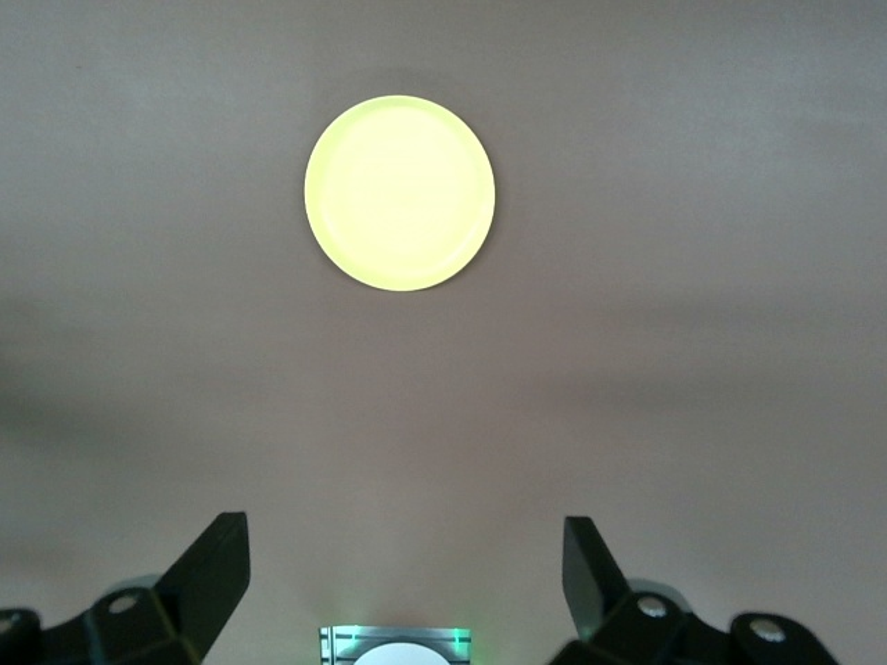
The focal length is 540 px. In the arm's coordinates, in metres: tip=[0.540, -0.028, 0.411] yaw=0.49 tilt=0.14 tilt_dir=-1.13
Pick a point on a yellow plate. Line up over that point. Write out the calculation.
Yellow plate: at (398, 179)
Where the gripper would land: (435, 290)
Gap right in the picture ~ -0.035 m
Gap up in the picture ~ 0.114 m
Picture right, in the arm's axes = (cos(yaw), sin(yaw)) = (cos(0.49), sin(0.49)) = (0.882, 0.471)
Picture up, in the arm's axes = (-sin(yaw), cos(yaw)) = (-0.471, 0.882)
Move = gap right * picture right + gap up * picture up = -0.035 * (0.882, 0.471) + 0.114 * (-0.471, 0.882) = (-0.085, 0.084) m
Goal = tip + move = (0.540, -0.028) + (-0.085, 0.084) = (0.455, 0.056) m
Length of the move = sqrt((-0.085)**2 + 0.084**2) = 0.120 m
Lined up to begin with (within 0.02 m)? 0.120 >= 0.02, so no
